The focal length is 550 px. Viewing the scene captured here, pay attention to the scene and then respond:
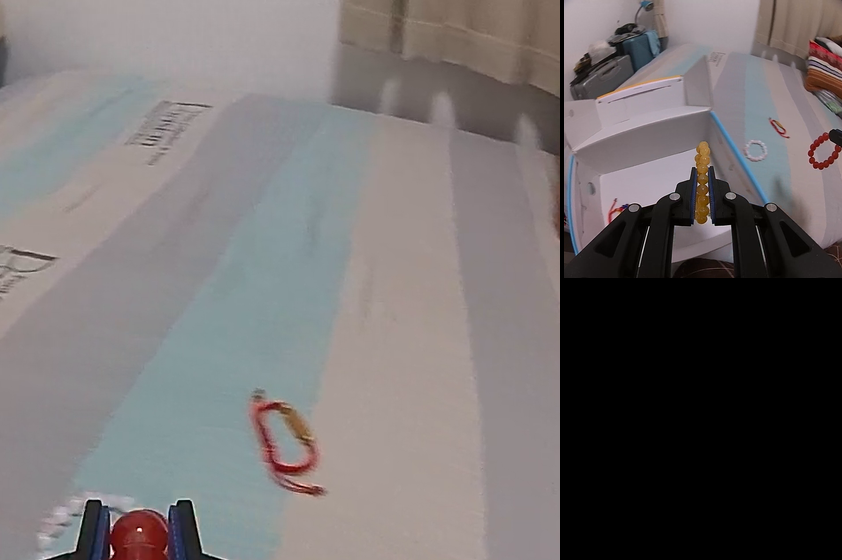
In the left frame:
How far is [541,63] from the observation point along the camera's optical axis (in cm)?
97.2

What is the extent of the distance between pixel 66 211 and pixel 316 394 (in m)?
0.457

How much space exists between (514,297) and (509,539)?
14.66 inches

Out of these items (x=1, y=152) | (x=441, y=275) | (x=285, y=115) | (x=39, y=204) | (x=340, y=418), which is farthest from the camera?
(x=285, y=115)

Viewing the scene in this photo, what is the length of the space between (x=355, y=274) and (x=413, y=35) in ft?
1.961

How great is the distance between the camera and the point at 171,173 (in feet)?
2.776

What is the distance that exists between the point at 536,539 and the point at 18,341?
0.478m

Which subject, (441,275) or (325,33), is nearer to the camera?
(441,275)

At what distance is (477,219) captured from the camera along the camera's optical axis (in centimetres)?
82.0

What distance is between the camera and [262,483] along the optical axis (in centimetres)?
36.4

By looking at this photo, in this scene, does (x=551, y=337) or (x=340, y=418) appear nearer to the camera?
(x=340, y=418)

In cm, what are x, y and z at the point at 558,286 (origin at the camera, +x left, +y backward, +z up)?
(-39.6, -70.4, 0.8)

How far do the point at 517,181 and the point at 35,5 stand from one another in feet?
3.698

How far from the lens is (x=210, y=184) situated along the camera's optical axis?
812mm

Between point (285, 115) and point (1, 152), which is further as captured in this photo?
point (285, 115)

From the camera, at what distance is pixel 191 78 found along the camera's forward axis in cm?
119.3

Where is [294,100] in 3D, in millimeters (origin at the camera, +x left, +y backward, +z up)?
(-47, -1144, 389)

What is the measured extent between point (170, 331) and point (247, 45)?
2.810 ft

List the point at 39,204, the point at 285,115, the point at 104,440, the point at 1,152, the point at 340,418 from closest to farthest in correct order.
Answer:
the point at 104,440 → the point at 340,418 → the point at 39,204 → the point at 1,152 → the point at 285,115

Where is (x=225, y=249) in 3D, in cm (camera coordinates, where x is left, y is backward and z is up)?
(6.3, -65.1, 3.6)

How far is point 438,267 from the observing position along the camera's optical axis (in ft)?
2.250

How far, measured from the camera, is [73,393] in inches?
16.30

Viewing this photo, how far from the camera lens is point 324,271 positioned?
0.636m
